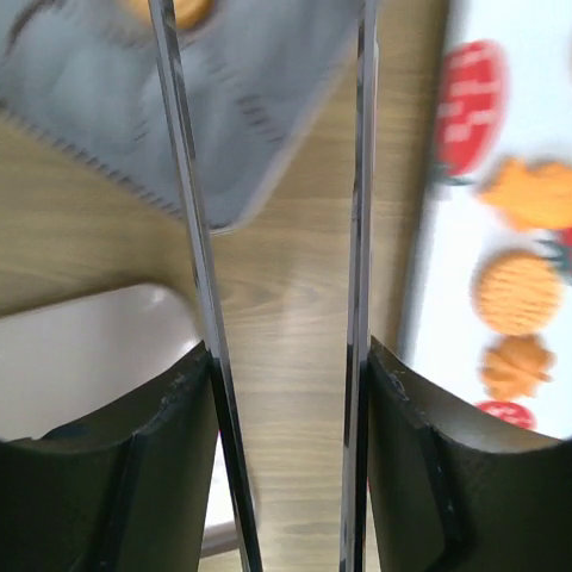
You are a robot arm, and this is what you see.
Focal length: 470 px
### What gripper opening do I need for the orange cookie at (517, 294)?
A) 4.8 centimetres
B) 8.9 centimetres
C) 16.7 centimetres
A)

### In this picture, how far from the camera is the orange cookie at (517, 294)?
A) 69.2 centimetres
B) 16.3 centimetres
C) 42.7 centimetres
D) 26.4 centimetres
D)

